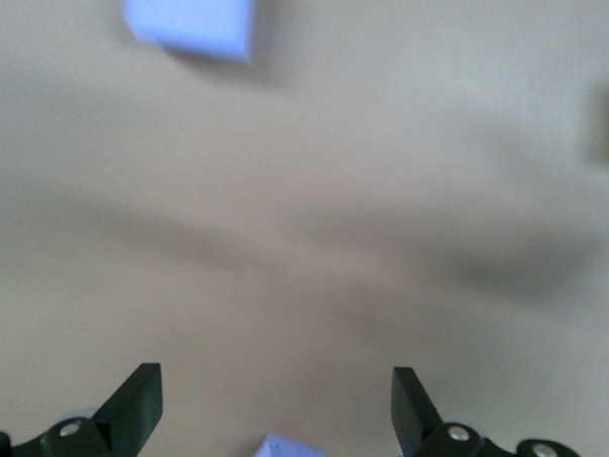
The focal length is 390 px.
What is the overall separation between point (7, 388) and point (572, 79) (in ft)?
1.691

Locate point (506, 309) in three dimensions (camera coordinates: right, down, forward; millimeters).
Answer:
(179, 72, 344)

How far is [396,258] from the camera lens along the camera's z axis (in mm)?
319

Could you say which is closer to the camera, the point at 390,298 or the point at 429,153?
the point at 429,153

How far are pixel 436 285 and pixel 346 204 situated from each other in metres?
0.108

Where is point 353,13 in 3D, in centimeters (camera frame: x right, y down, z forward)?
(3.2, -14.0, 25.8)

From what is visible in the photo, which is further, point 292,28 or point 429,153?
point 429,153

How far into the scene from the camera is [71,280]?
0.998 ft

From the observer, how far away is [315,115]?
0.277 meters

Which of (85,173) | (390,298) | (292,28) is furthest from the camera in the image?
(390,298)

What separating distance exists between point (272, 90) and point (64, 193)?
0.550ft

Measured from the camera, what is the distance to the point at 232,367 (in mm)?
342

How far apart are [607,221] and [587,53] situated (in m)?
0.137

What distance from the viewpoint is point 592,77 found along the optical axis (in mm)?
284

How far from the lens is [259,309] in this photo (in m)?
0.325

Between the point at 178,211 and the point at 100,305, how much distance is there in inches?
4.15

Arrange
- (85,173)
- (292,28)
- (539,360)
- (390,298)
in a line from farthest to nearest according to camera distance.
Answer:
1. (539,360)
2. (390,298)
3. (85,173)
4. (292,28)

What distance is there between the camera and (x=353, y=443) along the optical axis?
38.0 cm

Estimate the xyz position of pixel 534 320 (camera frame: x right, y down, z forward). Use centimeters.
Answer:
(20.8, 8.3, 35.0)

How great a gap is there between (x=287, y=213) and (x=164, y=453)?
0.875 feet

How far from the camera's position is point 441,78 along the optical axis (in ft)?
0.905

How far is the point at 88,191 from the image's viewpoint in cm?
28.3

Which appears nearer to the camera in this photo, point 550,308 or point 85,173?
point 85,173
